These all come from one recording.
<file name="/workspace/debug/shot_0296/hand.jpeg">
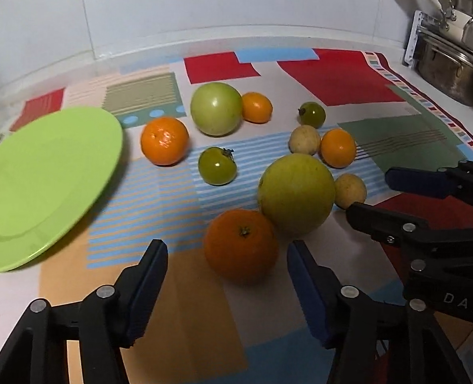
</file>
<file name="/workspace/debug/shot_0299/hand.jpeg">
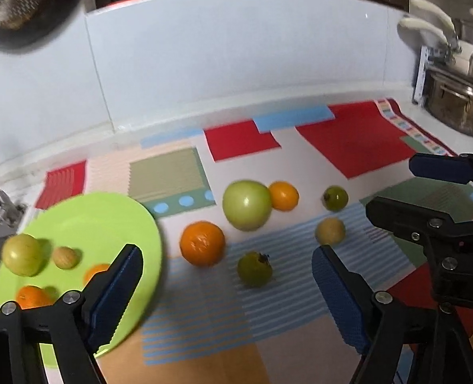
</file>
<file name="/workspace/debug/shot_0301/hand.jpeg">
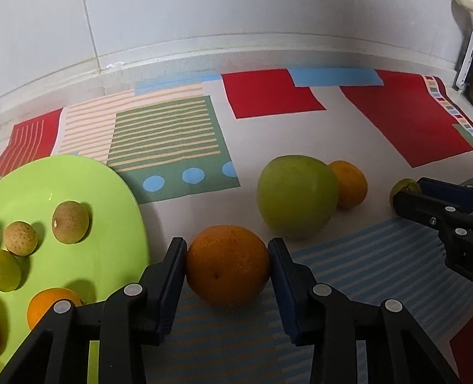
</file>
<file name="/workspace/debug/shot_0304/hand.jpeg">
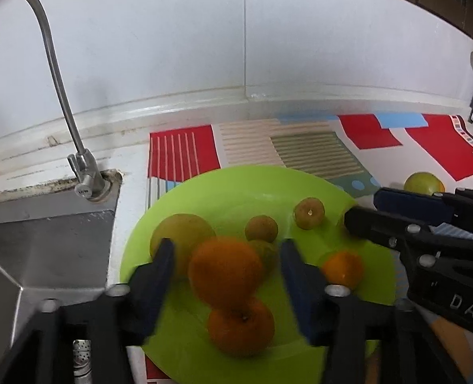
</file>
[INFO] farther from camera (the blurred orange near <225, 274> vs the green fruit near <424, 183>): The green fruit
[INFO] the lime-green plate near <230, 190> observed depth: 24.8 centimetres
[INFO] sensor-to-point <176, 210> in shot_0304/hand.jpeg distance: 22.4 centimetres
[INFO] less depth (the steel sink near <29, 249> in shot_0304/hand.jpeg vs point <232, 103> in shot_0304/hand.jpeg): The steel sink near <29, 249> in shot_0304/hand.jpeg
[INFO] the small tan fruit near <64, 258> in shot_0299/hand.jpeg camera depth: 20.3 centimetres
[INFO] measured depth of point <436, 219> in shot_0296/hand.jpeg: 16.8 centimetres
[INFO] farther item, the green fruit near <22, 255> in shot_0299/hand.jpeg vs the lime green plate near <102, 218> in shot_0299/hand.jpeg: The lime green plate
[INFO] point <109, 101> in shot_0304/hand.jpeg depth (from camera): 30.3 centimetres
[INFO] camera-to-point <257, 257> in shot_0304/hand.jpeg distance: 11.3 centimetres
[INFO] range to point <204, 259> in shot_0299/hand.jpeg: 20.5 centimetres
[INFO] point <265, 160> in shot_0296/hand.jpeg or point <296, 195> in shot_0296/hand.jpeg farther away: Point <265, 160> in shot_0296/hand.jpeg
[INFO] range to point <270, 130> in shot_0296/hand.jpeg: 24.2 centimetres
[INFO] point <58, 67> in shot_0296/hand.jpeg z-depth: 29.8 centimetres
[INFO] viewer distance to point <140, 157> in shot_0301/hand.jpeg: 20.2 centimetres
